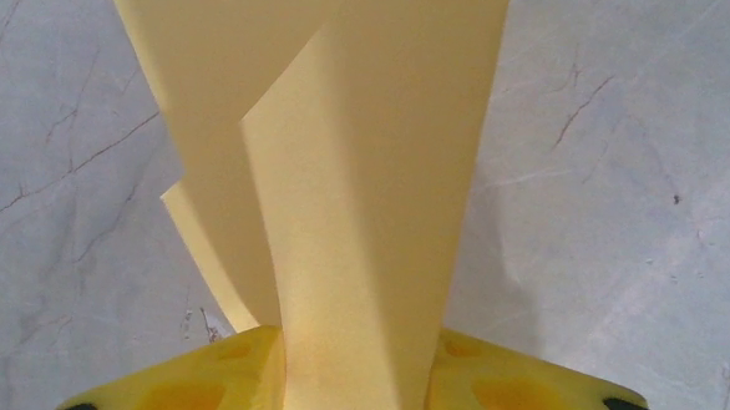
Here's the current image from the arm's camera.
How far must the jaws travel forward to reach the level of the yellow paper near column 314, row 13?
1.8 in ahead.
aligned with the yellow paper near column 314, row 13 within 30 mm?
No.
